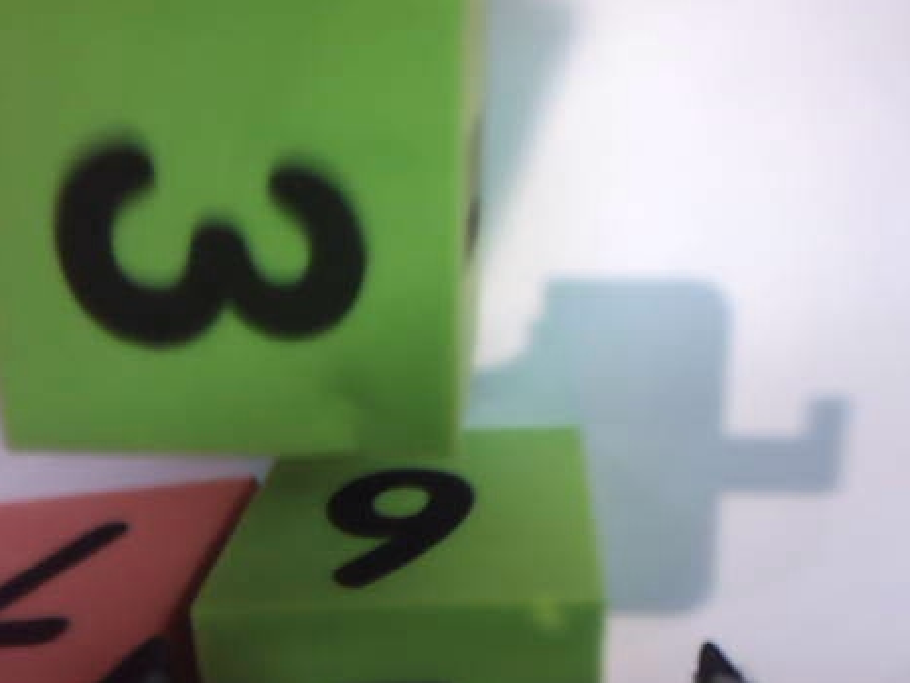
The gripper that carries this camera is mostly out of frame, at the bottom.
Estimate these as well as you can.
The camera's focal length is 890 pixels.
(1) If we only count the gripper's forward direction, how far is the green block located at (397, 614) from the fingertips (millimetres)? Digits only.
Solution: 15
